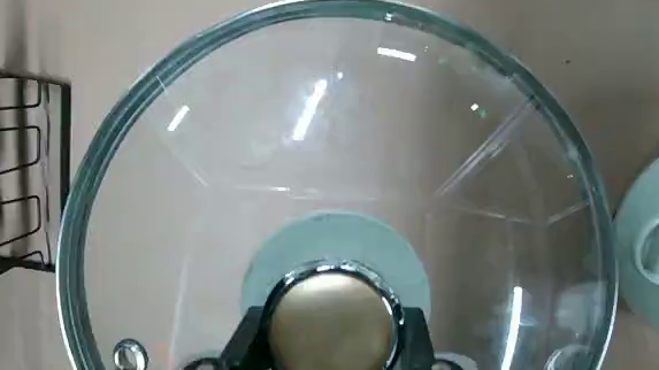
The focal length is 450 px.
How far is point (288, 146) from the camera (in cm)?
21.7
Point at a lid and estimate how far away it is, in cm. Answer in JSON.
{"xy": [227, 187], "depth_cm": 21.9}
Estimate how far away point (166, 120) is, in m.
0.19
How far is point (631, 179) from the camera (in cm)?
49.1
